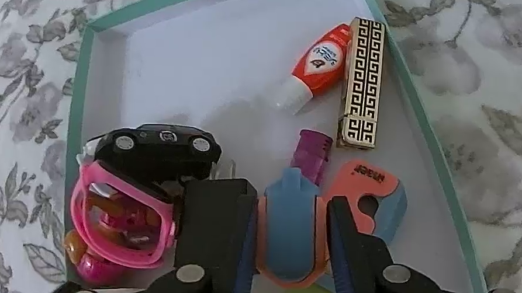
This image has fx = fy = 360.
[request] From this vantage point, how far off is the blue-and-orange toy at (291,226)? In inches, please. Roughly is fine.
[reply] 4
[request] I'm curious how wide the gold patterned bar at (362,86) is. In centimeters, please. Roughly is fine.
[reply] 2
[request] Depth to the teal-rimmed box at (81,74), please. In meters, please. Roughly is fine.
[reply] 0.26
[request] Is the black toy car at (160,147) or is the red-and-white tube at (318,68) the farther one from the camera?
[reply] red-and-white tube
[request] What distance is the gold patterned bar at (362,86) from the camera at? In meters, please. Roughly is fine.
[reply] 0.21
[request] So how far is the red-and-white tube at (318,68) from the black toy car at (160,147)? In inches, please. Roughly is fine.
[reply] 4
